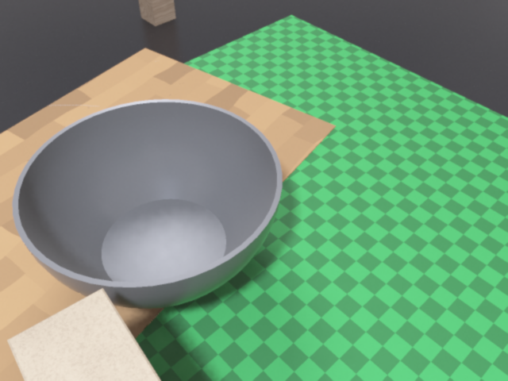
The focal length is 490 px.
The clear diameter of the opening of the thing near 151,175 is 13.4 centimeters.
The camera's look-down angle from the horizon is 45°.
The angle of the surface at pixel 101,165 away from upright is 27°.
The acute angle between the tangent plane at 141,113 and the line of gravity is 6°.
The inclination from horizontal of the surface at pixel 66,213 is 57°.
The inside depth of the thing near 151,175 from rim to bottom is 5.8 centimeters.
